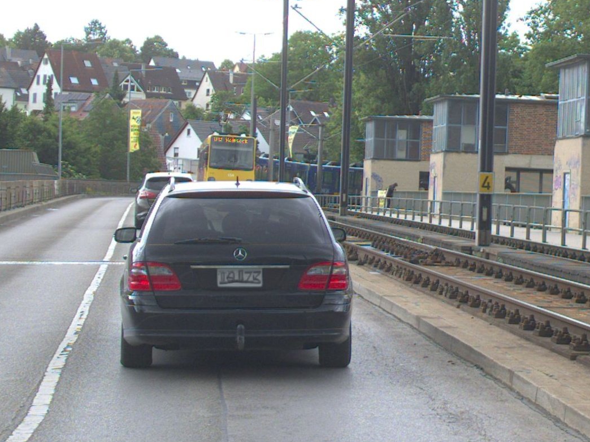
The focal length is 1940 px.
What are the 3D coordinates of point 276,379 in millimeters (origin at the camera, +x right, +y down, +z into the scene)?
(-136, 1178, 14526)

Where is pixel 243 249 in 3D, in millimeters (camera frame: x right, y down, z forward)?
(-363, 198, 13772)

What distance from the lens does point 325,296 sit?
45.4ft

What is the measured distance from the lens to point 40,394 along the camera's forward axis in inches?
525

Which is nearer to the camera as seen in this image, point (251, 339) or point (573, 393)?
point (573, 393)

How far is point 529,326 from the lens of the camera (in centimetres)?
1849

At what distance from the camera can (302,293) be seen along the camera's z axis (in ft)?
45.2

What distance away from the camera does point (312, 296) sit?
1380cm

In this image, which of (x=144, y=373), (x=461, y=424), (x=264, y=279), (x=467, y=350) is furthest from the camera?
(x=467, y=350)

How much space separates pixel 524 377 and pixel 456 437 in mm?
2228

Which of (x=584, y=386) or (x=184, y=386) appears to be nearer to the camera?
(x=584, y=386)

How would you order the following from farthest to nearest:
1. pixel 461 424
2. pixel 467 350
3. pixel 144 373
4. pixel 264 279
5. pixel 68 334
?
pixel 68 334, pixel 467 350, pixel 144 373, pixel 264 279, pixel 461 424

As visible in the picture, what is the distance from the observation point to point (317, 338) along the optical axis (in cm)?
1371

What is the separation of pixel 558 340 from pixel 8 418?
6.44m

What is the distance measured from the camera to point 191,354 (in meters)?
14.0

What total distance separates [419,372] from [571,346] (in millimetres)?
2030

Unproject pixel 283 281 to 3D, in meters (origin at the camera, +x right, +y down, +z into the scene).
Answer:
(-0.08, 0.43, 13.66)

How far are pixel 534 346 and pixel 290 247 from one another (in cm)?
291

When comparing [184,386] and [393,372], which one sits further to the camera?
[393,372]

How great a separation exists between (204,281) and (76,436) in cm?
264

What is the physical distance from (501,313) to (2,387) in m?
7.60

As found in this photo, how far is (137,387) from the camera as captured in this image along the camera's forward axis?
13.9 metres

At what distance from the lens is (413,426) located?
12.0 m
